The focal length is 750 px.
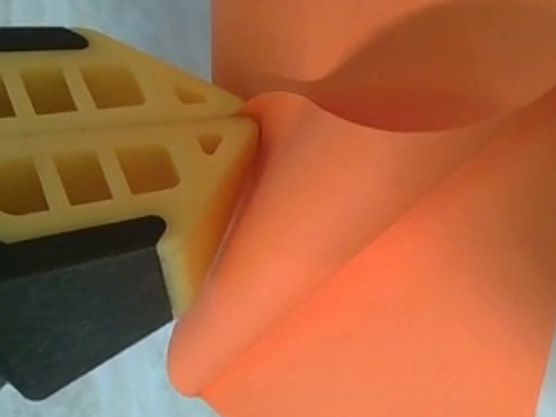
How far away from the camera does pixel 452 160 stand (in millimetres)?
108

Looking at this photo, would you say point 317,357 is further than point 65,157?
Yes

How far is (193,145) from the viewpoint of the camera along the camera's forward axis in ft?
0.412

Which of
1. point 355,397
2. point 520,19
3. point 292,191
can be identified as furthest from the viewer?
point 355,397

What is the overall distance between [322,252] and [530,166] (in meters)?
0.038

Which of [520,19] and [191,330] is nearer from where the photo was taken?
[520,19]

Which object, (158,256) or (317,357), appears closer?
(158,256)

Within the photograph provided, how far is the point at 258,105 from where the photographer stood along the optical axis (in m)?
0.136

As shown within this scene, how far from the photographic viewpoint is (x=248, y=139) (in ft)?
0.430

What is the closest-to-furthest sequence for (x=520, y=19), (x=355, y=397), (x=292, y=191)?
(x=520, y=19) → (x=292, y=191) → (x=355, y=397)

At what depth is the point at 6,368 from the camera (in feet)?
0.365

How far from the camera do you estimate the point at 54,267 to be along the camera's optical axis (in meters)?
0.104

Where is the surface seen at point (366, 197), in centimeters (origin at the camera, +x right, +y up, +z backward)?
(1.4, 0.2, -11.4)

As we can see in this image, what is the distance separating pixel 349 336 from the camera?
0.147 meters

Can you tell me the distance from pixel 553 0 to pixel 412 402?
0.076 metres

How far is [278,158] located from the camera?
126mm

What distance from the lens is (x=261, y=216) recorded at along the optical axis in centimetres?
12.7

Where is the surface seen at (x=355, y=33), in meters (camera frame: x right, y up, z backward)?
(0.013, 0.030, -0.126)

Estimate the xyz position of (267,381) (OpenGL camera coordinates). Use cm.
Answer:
(-0.2, -4.1, -17.8)

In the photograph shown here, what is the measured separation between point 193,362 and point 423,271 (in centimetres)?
4.9

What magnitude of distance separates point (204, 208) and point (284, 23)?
43 millimetres

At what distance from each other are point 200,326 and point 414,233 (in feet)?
0.139

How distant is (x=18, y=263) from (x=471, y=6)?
0.071 meters
